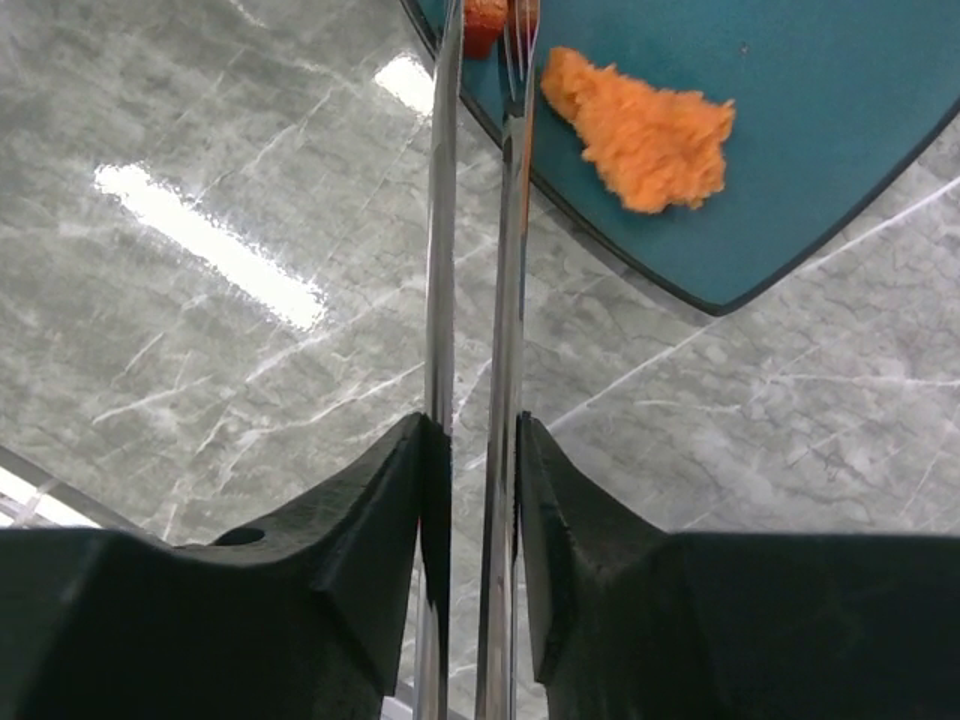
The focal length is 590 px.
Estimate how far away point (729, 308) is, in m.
0.22
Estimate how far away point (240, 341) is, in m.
0.24
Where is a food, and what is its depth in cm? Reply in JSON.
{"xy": [654, 141], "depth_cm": 18.6}
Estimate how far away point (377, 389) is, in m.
0.24
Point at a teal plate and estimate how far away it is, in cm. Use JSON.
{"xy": [845, 86], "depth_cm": 21.1}
